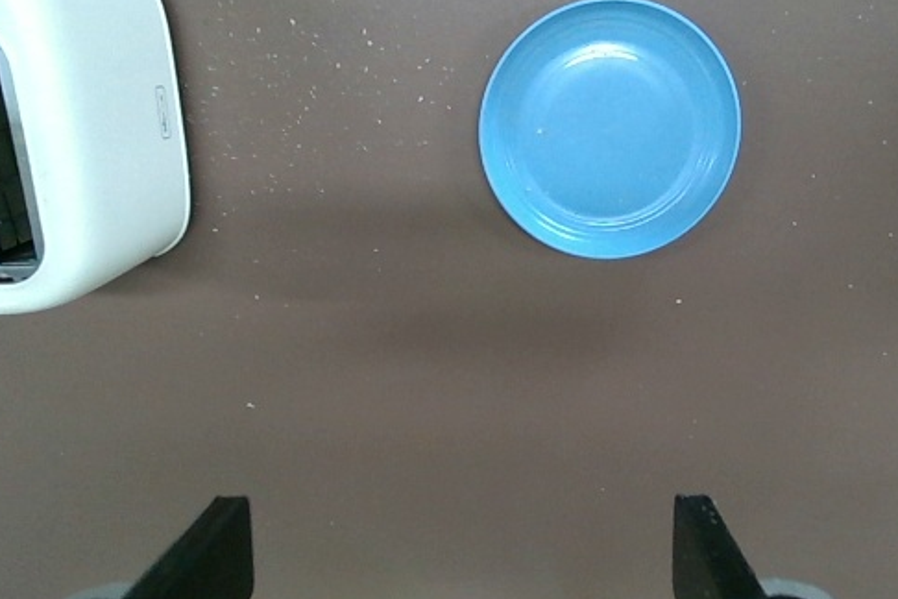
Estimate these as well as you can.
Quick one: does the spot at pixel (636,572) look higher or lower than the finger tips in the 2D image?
lower
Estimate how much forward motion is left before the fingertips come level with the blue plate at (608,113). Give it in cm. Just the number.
40.3
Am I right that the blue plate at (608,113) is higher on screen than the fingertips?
yes
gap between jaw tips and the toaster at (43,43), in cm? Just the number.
37.6
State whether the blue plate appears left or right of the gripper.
right
